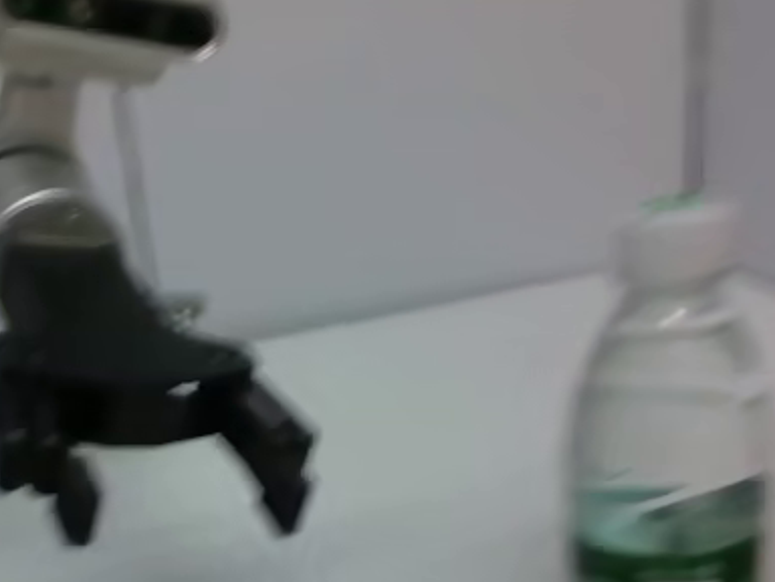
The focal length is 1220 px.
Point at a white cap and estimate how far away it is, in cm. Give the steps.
Pixel: (681, 241)
Endpoints: (675, 199), (681, 284)
Span in pixels = sqrt((681 - 675)**2 + (284 - 199)**2) = 85 px
True span ~ 2.4 cm
Distance = focal length * true span / span in pixels = 1220 * 2.4 / 85 = 34.4 cm
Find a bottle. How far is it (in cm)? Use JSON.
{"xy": [671, 447], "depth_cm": 36.3}
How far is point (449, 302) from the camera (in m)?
0.91
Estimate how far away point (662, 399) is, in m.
0.36
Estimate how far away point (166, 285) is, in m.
0.88
